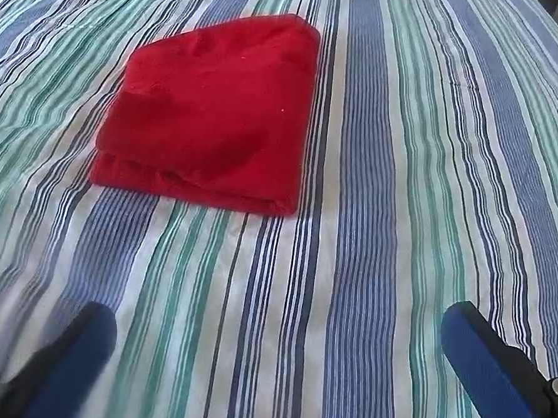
the red garment @ (206, 121) - width ... 17 cm
the red garment @ (206, 121) compared to the striped bedspread @ (279, 414), nearer ... the striped bedspread
